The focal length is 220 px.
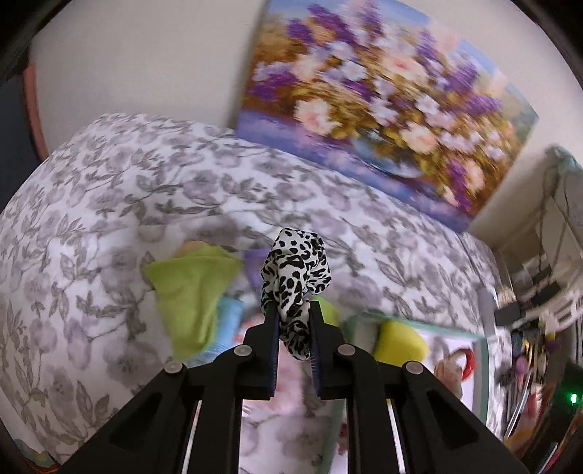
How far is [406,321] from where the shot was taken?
247 millimetres

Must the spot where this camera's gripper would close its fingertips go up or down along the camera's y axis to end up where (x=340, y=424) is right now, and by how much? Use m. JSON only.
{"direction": "down", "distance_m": 0.137}

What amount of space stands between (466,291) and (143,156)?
2.307 ft

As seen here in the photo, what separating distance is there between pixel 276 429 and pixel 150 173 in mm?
418

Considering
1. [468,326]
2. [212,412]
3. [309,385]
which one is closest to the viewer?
[212,412]

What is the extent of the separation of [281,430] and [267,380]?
0.181 metres

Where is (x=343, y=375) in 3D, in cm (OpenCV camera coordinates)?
(1.8, 4.3, 6.8)

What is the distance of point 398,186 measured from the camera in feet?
1.387

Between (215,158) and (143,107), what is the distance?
36.2 centimetres

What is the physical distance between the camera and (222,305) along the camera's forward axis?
215mm

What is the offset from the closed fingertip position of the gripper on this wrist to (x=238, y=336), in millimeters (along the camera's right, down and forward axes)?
(-50, 48, 71)

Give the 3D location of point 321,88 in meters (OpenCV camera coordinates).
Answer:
(0.057, -0.295, 0.326)

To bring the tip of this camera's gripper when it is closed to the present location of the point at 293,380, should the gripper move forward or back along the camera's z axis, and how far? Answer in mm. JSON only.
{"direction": "forward", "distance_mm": 50}

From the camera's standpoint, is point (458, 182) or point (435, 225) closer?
point (458, 182)

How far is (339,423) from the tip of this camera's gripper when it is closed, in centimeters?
15.0

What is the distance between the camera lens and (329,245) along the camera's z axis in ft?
1.064

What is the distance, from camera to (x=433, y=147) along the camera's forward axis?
13.42 inches

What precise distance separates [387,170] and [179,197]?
0.389 m

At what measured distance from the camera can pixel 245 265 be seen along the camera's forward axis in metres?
0.272

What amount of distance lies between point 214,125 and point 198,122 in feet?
0.147

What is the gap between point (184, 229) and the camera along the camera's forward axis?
10.56 inches

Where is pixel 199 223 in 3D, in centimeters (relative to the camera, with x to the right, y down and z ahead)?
(-12.0, -3.5, 27.7)

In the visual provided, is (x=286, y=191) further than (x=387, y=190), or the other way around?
(x=387, y=190)

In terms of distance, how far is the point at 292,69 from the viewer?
310 millimetres

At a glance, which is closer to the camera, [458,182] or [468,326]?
[468,326]

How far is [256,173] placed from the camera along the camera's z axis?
14.77 inches

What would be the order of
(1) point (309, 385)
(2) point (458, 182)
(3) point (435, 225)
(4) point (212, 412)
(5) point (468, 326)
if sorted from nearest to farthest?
(4) point (212, 412), (1) point (309, 385), (5) point (468, 326), (2) point (458, 182), (3) point (435, 225)
